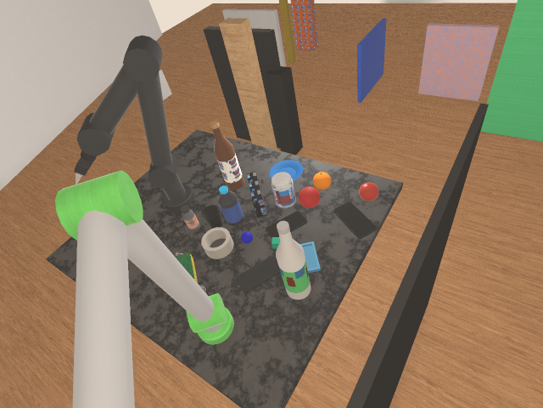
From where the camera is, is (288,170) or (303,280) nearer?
(303,280)

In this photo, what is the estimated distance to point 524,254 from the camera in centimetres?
181.0

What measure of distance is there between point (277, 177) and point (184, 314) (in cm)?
55.0

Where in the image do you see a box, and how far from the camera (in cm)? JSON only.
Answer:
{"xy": [256, 195], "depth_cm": 122.9}

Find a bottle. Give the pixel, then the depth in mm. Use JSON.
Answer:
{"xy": [292, 263], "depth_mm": 874}

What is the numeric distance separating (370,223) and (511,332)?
102.8cm

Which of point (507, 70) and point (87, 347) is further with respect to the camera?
point (507, 70)

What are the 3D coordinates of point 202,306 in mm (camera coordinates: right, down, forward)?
(-169, 250, 828)

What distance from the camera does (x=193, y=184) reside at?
1.470m

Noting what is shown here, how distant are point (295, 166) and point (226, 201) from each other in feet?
1.237

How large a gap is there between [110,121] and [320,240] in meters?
0.786

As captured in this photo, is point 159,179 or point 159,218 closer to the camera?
point 159,179

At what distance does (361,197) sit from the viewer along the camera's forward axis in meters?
1.213

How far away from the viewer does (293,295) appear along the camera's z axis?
99.2 cm

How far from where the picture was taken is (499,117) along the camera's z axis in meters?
2.392

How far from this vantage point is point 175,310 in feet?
3.476

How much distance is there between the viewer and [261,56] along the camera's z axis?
229.2cm

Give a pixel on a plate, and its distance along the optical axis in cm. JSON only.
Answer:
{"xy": [288, 167], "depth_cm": 142.3}

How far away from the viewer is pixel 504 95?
7.476 ft

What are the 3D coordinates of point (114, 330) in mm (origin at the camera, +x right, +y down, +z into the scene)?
(-185, 149, 399)
